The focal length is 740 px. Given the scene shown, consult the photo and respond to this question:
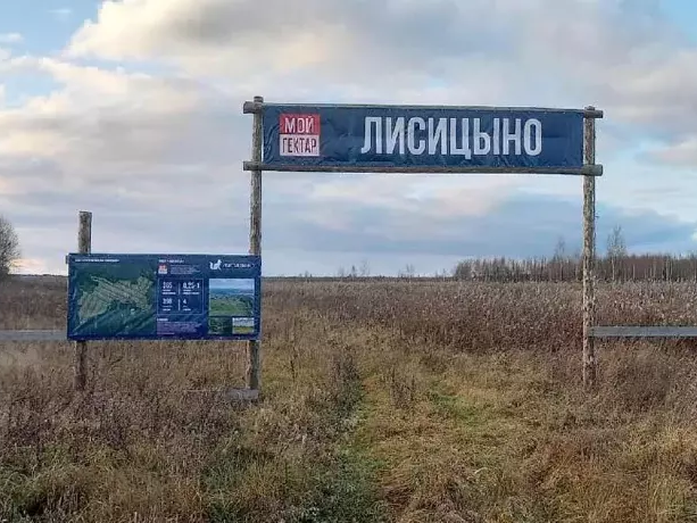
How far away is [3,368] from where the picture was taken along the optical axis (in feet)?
36.3

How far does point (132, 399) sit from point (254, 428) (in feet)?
4.45

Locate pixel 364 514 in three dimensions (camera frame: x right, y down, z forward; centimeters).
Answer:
(12, 187, 545)

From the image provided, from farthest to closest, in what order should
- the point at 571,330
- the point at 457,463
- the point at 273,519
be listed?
1. the point at 571,330
2. the point at 457,463
3. the point at 273,519

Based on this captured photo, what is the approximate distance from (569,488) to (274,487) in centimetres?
227

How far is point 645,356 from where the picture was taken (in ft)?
33.6

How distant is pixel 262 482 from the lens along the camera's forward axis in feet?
18.5

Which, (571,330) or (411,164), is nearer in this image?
(411,164)

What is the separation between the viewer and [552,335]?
41.5ft

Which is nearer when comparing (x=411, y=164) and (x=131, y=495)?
(x=131, y=495)

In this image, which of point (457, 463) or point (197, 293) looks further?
point (197, 293)

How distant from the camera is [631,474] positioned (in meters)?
5.74

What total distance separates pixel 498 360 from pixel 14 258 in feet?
249

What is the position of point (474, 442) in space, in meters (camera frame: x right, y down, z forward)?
(1.25, 1.79, 7.15)

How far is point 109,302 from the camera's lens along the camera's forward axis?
9157 mm

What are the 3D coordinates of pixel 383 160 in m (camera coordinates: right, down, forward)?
(0.47, -1.31, 9.53)

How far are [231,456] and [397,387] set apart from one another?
10.6 feet

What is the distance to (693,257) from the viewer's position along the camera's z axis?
75.1 m

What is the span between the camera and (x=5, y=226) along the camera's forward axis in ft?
250

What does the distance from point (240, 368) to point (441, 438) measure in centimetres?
436

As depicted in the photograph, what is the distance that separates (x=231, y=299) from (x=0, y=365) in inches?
173

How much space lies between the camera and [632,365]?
973 cm

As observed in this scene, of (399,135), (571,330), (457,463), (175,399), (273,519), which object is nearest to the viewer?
(273,519)
